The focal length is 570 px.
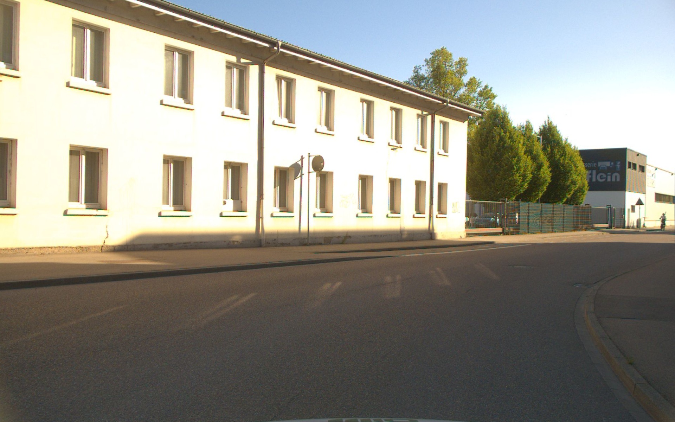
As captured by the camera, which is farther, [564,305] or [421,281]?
[421,281]

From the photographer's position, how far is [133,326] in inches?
276

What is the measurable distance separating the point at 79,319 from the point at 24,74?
8.17 meters

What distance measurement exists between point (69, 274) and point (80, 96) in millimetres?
5471

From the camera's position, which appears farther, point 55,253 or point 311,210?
point 311,210

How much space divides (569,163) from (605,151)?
70.6ft

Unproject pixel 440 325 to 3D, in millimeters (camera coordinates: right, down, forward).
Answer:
(1350, 1554, 7885)

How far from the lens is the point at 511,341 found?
7.03 meters

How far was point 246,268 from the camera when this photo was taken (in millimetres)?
13338

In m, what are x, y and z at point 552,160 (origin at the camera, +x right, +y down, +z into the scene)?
(16.13, -3.48, 43.74)

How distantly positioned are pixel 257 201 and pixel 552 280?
969cm

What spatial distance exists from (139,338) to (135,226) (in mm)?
9694

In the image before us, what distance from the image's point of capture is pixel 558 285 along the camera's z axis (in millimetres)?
12819

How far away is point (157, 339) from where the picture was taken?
639 cm

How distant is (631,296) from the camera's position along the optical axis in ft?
34.1

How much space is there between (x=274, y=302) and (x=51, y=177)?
25.4 ft

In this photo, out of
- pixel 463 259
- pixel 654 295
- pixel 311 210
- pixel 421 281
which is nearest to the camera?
pixel 654 295

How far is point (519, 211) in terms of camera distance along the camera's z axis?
37468 millimetres

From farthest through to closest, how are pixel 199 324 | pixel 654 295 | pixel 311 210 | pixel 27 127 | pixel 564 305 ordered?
1. pixel 311 210
2. pixel 27 127
3. pixel 654 295
4. pixel 564 305
5. pixel 199 324

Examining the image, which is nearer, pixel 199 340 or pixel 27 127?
pixel 199 340

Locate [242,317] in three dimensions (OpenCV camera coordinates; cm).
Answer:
(-139, 145, 788)

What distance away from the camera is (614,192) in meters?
61.3

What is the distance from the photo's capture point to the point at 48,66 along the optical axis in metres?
13.6
